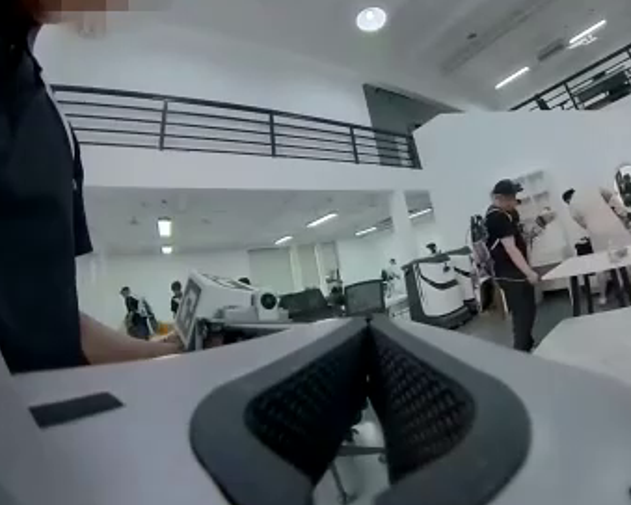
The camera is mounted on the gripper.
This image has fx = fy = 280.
From this vantage point, how far off is the point at (x=529, y=151)? Use a full sentence.
=> The point at (x=529, y=151) is at a depth of 10.7ft.
depth from camera for the point at (x=548, y=218)
Use a full sentence.
=> The distance from the camera to the point at (x=548, y=218) is 10.5ft.
Which one is less deep in the scene, the point at (x=151, y=118) or the point at (x=417, y=278)? Use a full sentence.
=> Out of the point at (x=151, y=118) and the point at (x=417, y=278), closest to the camera is the point at (x=151, y=118).
I want to know how far the point at (x=455, y=267) is from the camera. Use a full sentence.
=> The depth at the point at (x=455, y=267) is 12.9ft.
Next, the distance between the point at (x=185, y=49) and the point at (x=216, y=23). Use a full sentence.
=> The segment joining the point at (x=185, y=49) and the point at (x=216, y=23) has a length of 2.2ft.
